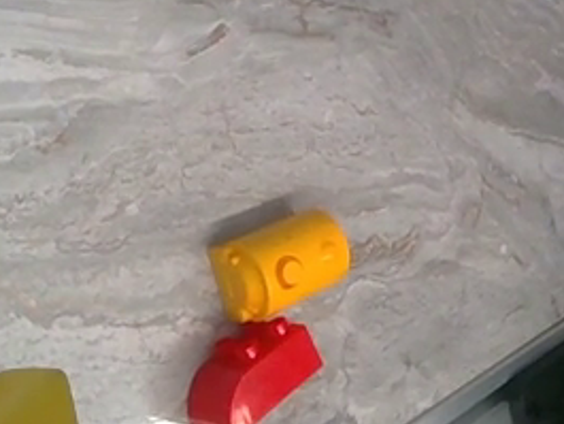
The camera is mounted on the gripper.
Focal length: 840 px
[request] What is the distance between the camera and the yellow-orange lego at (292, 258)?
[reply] Estimated at 33 cm.
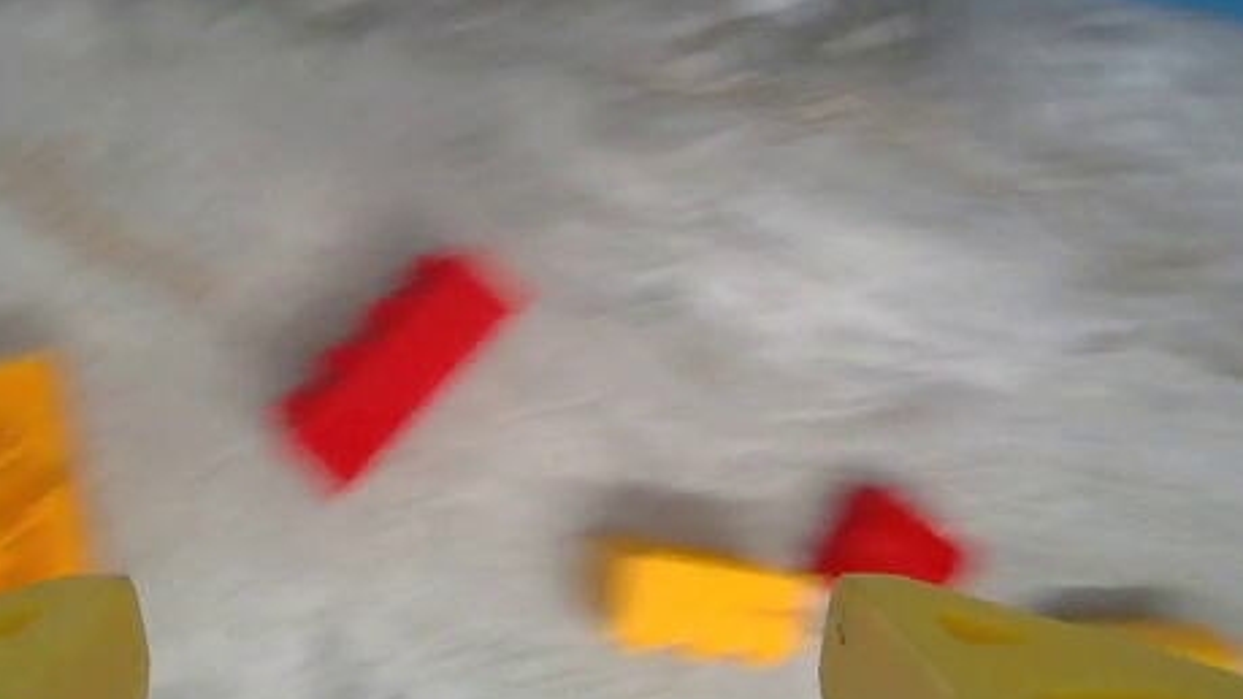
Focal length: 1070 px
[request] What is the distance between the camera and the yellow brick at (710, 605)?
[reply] Estimated at 26 cm.
